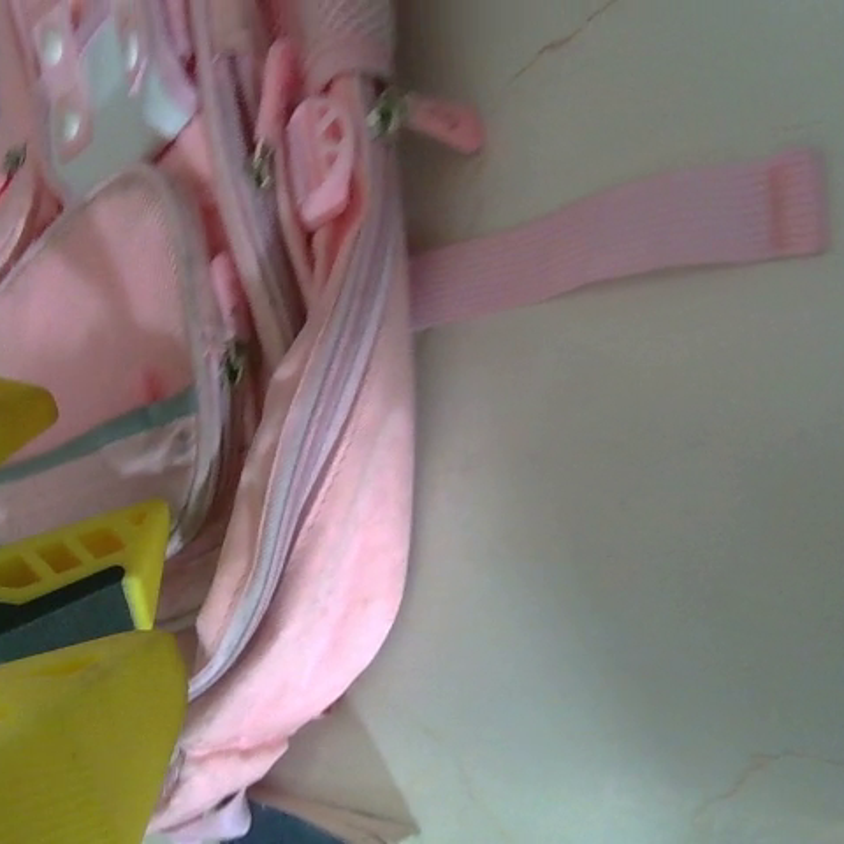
To blur out the loose strap near (619, 229) for privacy, which half of the image should I blur, right or left? -> right
Which vertical rule-of-thirds line is the loose strap near (619, 229) farther from: left or right? -> left
